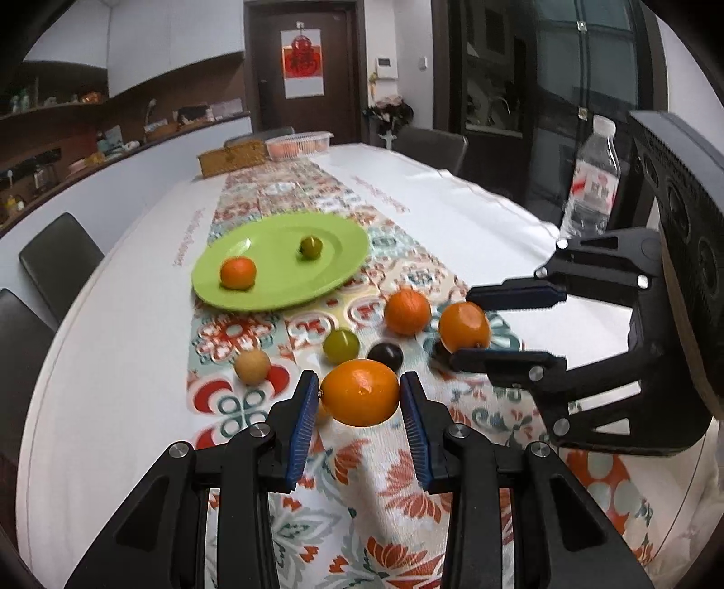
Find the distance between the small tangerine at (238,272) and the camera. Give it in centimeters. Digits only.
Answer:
26.7
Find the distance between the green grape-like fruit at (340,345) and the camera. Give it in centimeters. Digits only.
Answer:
20.4
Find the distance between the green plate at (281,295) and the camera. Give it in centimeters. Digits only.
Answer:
25.7
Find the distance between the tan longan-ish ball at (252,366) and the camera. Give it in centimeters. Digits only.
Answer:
19.0
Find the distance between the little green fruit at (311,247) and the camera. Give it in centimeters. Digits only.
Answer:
31.3
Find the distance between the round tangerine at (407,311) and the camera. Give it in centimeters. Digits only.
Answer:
21.8
